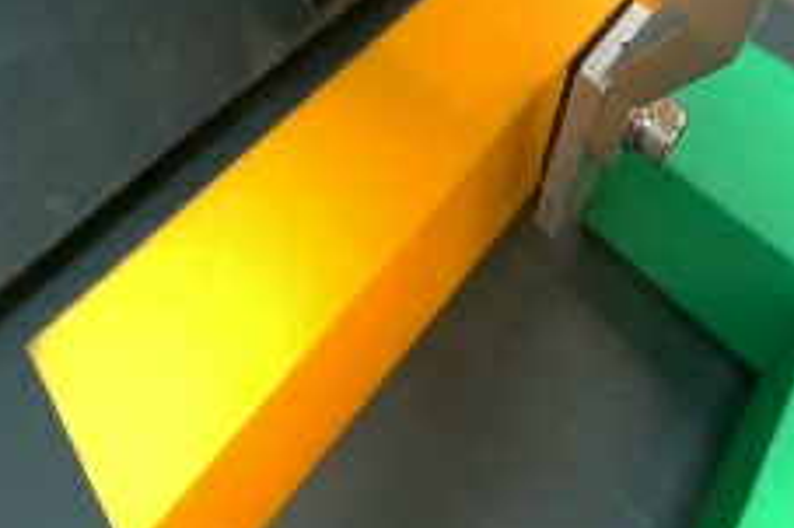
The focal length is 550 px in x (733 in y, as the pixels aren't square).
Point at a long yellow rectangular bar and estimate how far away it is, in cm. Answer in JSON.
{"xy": [197, 386], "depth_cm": 9.4}
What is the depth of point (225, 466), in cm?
9.2
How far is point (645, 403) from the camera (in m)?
0.128
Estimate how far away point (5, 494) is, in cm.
12.0
